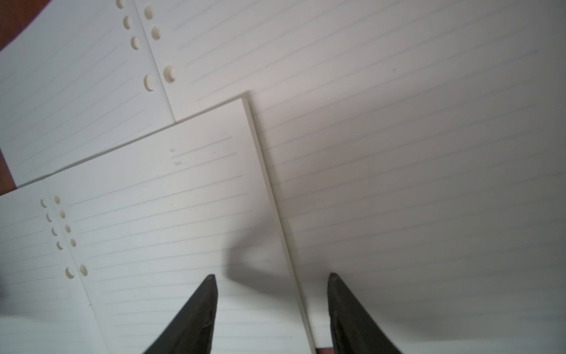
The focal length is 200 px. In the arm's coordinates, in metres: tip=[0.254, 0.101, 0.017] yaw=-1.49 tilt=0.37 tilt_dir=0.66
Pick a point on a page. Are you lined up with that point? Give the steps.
Page: at (79, 105)
Spot straight below the gripper: (281, 277)
Gap right in the image ≈ -0.120 m
Gap up in the image ≈ 0.085 m
Image right, in the arm's axes = (cos(yaw), sin(yaw)) = (cos(-1.49), sin(-1.49)) = (0.081, -0.997)
Image up, in the arm's axes = (-sin(yaw), cos(yaw)) = (0.997, 0.081)
Move = gap right × image right + gap up × image up = -0.120 × (0.081, -0.997) + 0.085 × (0.997, 0.081) = (0.075, 0.127) m
Goal = tip + move = (0.254, 0.101) + (0.075, 0.127) = (0.329, 0.228) m
Distance to move = √(0.075² + 0.127²) = 0.147 m
Lined up (within 0.02 m)? 0.147 ≥ 0.02, so no
